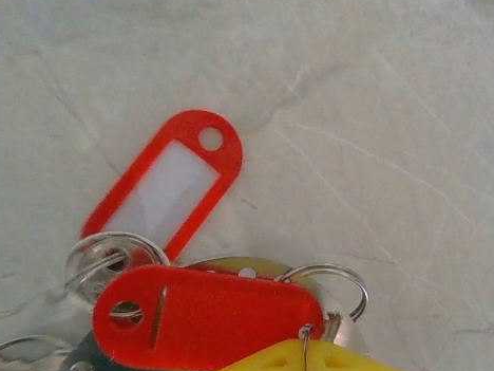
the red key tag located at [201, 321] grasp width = 2 cm
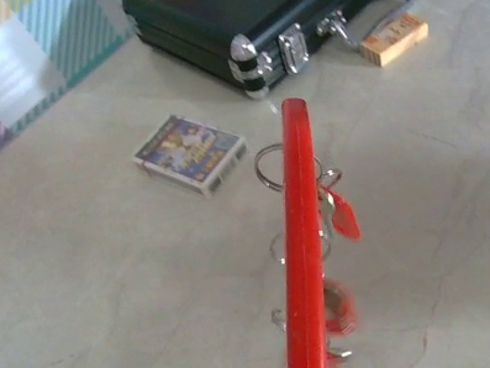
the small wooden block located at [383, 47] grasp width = 3 cm
